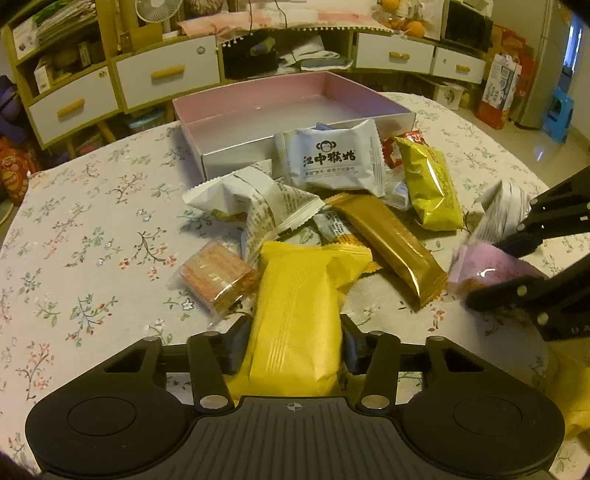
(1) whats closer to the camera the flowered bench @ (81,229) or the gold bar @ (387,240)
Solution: The gold bar.
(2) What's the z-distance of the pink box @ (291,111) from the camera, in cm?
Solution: 36.1 cm.
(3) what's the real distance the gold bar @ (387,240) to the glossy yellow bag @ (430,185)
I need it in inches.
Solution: 2.4 in.
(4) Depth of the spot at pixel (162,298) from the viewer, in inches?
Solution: 7.0 in.
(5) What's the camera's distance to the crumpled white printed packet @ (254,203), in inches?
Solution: 6.7 in.
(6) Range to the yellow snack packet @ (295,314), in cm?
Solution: 12.4 cm.
